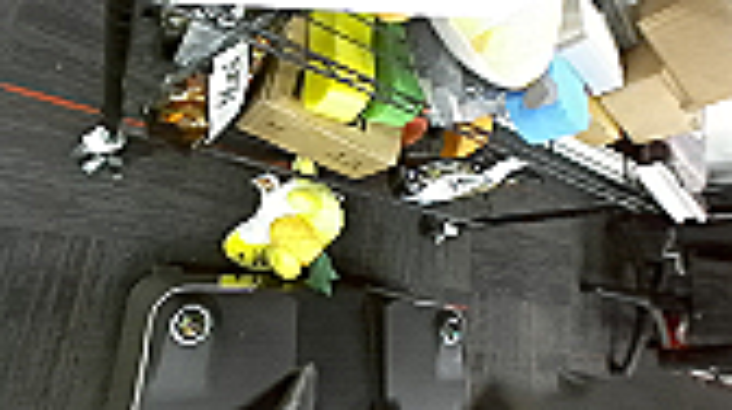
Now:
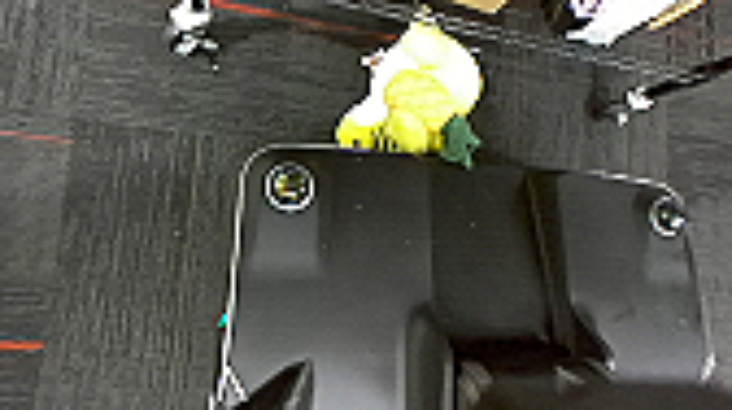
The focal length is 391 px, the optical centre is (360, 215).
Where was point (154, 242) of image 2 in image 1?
[31, 342]
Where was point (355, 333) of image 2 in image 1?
out of view
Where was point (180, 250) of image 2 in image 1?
[58, 350]
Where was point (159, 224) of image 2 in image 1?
[37, 324]
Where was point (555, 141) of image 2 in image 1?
[394, 252]
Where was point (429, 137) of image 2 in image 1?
[300, 269]
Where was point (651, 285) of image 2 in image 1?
[439, 381]
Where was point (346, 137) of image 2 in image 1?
[232, 249]
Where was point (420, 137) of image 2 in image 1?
[294, 269]
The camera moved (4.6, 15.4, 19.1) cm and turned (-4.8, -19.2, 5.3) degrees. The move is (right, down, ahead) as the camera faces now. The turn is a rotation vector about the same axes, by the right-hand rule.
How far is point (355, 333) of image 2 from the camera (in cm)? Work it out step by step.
Match in image 1: out of view, so can't triangulate
Depth by eye ≈ 43.0 cm
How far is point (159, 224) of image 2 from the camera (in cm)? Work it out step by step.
Match in image 1: (37, 324)
Lens distortion: small
Corrected for the turn = (37, 324) rotated by (4.8, 19.2, -5.3) degrees = (226, 292)
Parallax in y = 292 − 224 = 68 px
Pixels from centre = 292 − 215 = 77 px
Depth = (focal length × move down − pixels from centre × move ahead) / parallax = (391 × 15.4 − 77 × 19.1) / 68 = (6021.4 − 1470.7) / 68 = 4550.7 / 68 = 66.9 cm
